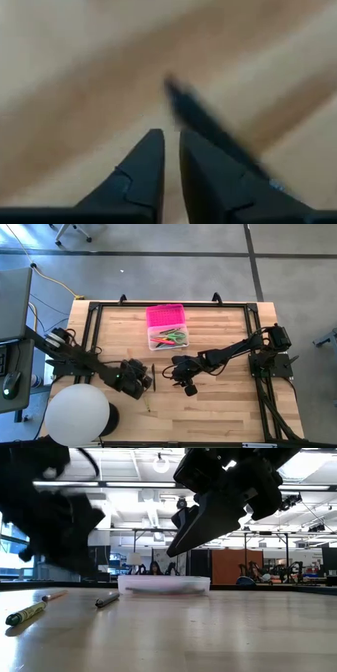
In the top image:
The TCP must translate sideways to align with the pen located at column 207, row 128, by 1.8 centimetres to the right.
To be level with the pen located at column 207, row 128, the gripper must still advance 3.3 centimetres.
